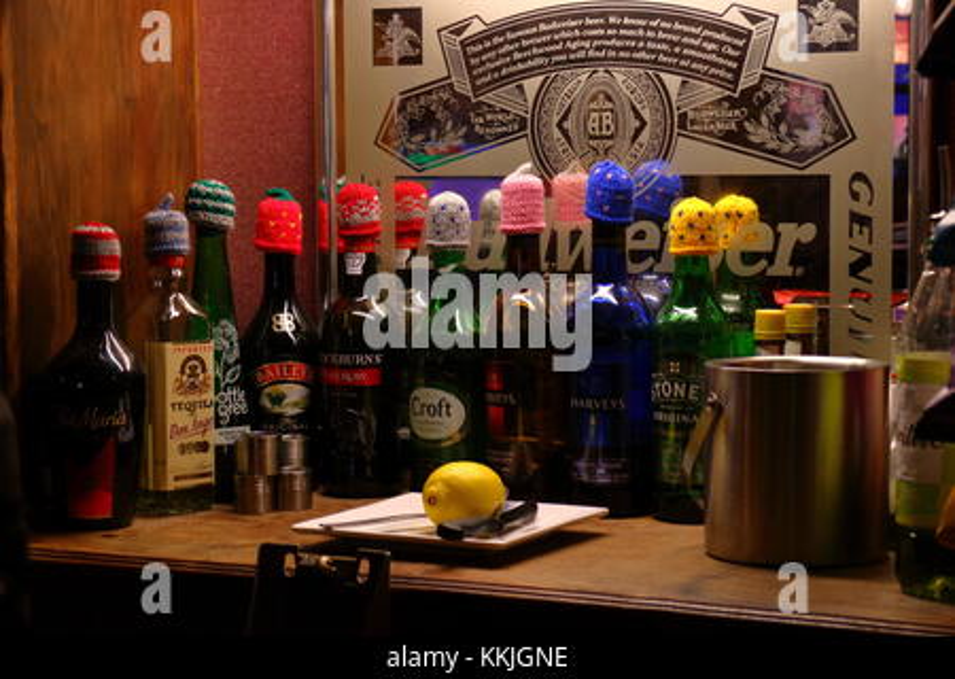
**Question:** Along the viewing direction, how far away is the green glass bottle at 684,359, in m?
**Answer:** 1.646 m

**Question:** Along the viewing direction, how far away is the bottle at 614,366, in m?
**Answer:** 1.650 m

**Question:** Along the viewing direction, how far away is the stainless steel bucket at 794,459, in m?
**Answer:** 1.469 m

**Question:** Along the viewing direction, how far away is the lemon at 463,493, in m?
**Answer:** 1.547 m

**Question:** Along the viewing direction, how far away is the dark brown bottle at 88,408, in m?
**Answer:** 1.611 m

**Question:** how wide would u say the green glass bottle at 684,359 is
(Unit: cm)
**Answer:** 6.5 cm

